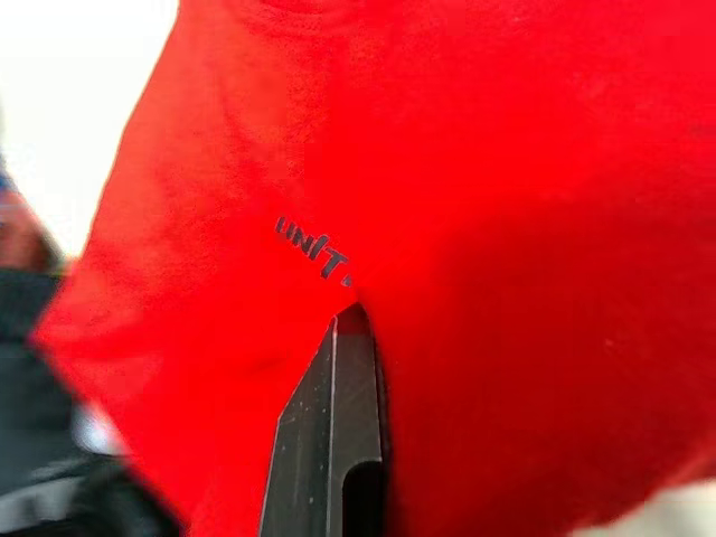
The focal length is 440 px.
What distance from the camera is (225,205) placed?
0.449ft

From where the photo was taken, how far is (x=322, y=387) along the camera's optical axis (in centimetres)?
7.0

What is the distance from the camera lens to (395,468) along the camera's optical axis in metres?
0.067

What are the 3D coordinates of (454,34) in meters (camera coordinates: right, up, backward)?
(0.018, 0.044, -0.083)

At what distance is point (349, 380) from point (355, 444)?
0.011m

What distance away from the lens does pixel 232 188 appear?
0.135 meters

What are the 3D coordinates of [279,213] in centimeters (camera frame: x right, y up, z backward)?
(-2.3, 1.4, -12.3)

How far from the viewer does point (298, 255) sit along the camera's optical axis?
4.61 inches

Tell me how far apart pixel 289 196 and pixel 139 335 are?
84mm

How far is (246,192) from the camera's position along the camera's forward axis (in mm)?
131

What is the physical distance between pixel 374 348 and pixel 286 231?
0.058m

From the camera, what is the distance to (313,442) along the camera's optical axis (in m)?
0.063

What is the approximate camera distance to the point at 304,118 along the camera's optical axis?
11.5cm

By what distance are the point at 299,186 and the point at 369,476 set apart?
3.07 inches

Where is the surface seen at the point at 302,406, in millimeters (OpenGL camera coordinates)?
(-9, -23, -71)

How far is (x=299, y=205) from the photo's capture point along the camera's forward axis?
117 mm
